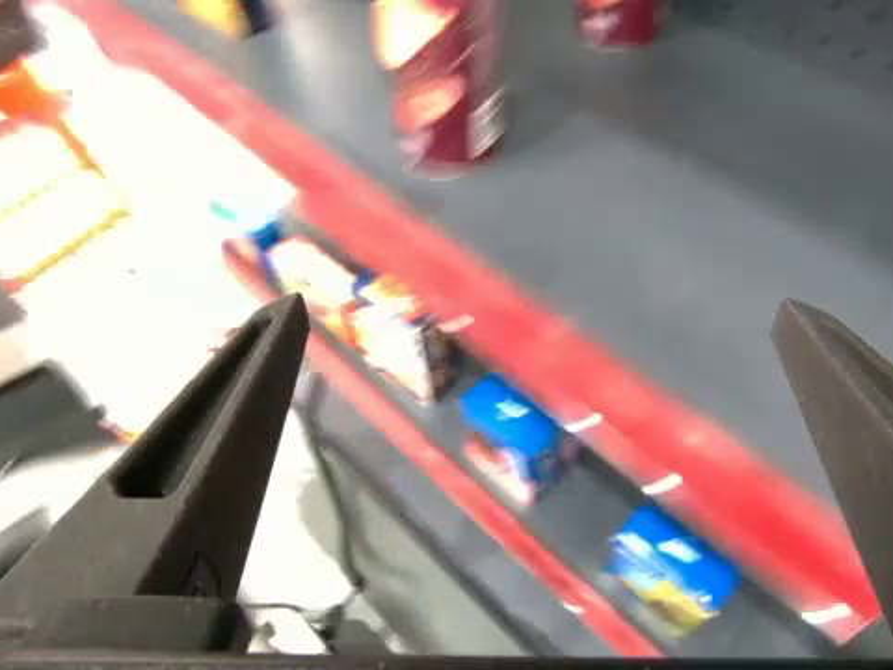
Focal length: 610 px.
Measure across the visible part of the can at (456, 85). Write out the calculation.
Actual span ≈ 6.2 cm
Endpoints: (393, 88), (501, 84)
Span in pixels = √((501 - 393)² + (88 - 84)²) = 108 px
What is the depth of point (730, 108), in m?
0.38
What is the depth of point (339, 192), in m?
0.38
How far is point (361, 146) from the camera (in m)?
0.39
